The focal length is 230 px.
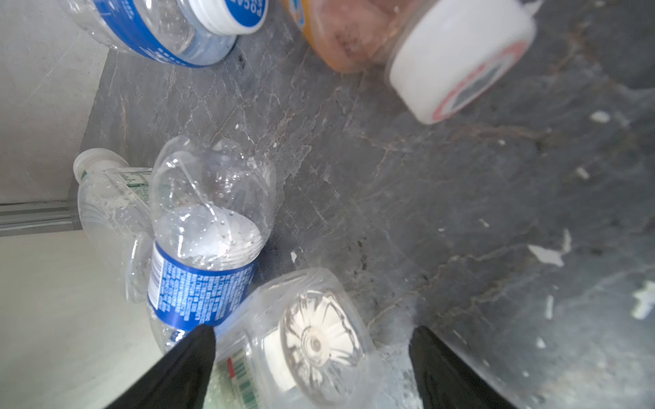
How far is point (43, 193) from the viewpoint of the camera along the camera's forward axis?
433 millimetres

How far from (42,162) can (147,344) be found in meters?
0.373

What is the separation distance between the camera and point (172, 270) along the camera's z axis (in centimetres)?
11.0

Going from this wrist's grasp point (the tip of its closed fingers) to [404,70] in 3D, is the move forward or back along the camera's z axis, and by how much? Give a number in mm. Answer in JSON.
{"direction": "back", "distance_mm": 32}

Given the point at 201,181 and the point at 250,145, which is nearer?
the point at 201,181

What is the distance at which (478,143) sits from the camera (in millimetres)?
86

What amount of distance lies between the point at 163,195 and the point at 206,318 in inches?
2.45

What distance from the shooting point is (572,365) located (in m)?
0.077

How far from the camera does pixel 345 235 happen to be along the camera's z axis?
0.120 meters

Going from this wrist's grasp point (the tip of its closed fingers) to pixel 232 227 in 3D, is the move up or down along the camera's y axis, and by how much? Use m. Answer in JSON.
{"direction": "up", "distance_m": 0.041}

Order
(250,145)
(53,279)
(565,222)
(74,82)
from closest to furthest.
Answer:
(565,222) < (250,145) < (53,279) < (74,82)

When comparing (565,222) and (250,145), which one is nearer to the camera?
(565,222)

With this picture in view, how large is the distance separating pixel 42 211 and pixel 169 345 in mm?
557

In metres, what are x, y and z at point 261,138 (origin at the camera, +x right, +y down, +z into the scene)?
(-0.033, -0.039, 0.146)

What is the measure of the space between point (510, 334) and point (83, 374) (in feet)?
1.001

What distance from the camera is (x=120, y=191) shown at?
0.158 metres

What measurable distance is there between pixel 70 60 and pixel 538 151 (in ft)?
1.472

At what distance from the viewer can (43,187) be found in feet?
1.389

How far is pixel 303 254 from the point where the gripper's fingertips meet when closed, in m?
0.048

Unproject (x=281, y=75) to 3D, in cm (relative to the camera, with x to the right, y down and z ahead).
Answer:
(-1.8, -7.0, 13.3)

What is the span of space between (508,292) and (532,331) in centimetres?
1.4

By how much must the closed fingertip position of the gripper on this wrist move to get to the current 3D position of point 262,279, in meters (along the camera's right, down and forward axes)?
(-0.034, -0.002, 0.063)

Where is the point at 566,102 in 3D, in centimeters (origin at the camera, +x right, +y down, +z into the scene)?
(8.0, -3.0, 7.3)

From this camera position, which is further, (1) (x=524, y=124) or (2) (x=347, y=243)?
(2) (x=347, y=243)

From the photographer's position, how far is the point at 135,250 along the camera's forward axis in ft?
0.445

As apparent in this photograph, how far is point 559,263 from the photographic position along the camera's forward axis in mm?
77

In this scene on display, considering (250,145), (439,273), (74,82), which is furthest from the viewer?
(74,82)
